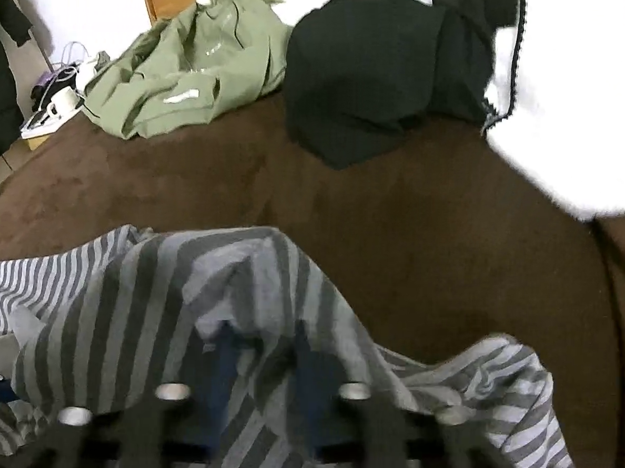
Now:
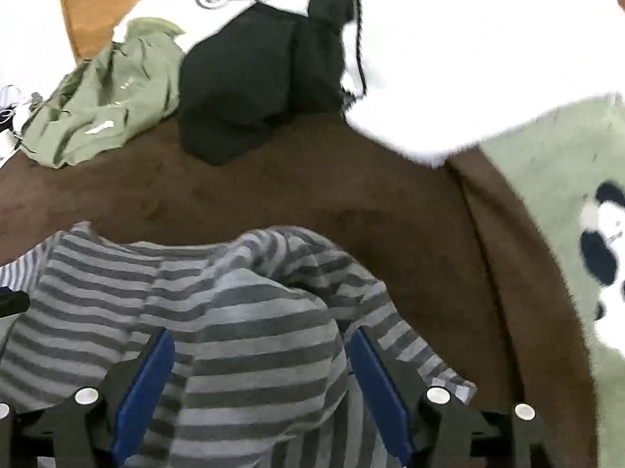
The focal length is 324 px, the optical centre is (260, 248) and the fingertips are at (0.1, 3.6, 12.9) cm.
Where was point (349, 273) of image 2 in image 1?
[526, 364]
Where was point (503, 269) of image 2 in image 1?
out of view
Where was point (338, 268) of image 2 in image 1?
[518, 360]
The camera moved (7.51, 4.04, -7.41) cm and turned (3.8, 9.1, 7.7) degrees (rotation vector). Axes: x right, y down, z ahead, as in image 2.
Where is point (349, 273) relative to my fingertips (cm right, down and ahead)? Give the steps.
Same point in image 1: (526, 364)
Lens distortion: too large to triangulate
Estimated depth ≈ 22.4 cm
Right of the camera ≈ 6.3 cm
Down from the camera ≈ 1.8 cm
Offset = (right, down, depth) − fingertips = (6.3, 1.8, 22.4) − (0.1, 3.6, 12.9) = (6.2, -1.8, 9.5) cm
Would the fingertips close on that exact spot? no
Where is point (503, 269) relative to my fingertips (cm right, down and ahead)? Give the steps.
Same point in image 1: out of view, so can't triangulate
Estimated depth ≈ 20.3 cm
Right of the camera ≈ 19.3 cm
Down from the camera ≈ 1.7 cm
Offset = (right, down, depth) − fingertips = (19.3, 1.7, 20.3) − (0.1, 3.6, 12.9) = (19.2, -1.9, 7.4) cm
Would the fingertips close on that exact spot? no
